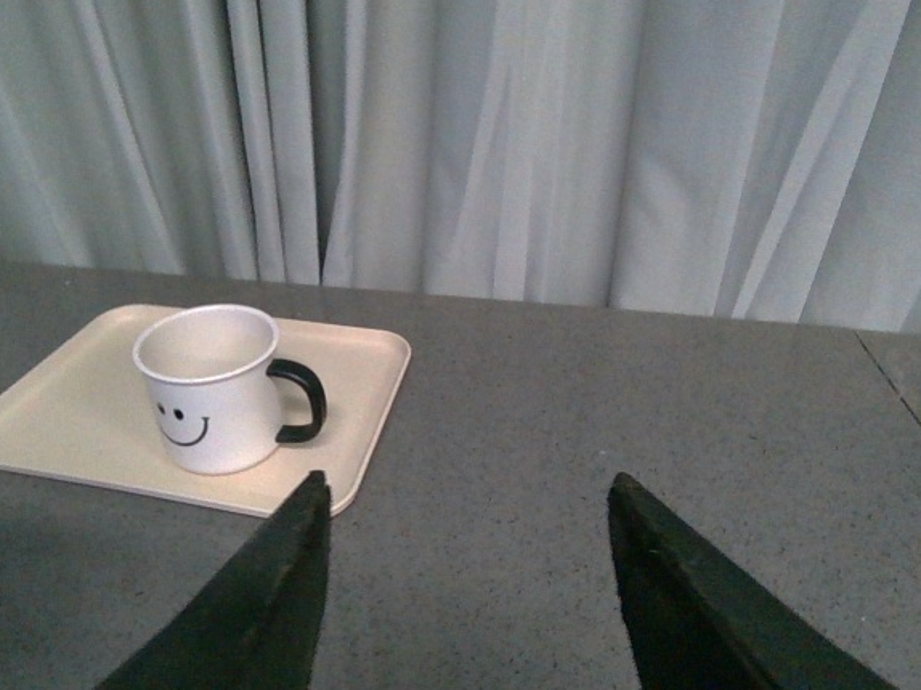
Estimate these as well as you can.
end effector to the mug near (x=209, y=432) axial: 25.1 cm.
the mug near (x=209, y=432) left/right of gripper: Left.
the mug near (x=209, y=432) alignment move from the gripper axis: Left: 14.2 cm, then down: 18.2 cm.
